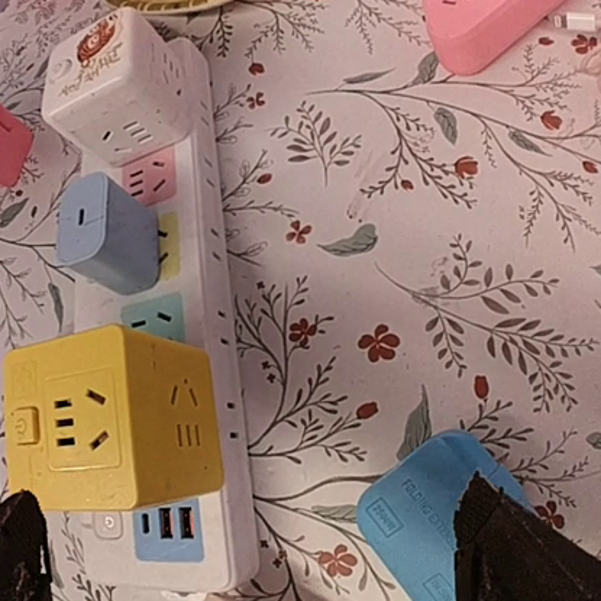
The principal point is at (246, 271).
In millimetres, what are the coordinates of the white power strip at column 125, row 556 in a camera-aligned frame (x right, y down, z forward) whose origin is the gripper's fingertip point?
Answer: (-54, 73, 93)
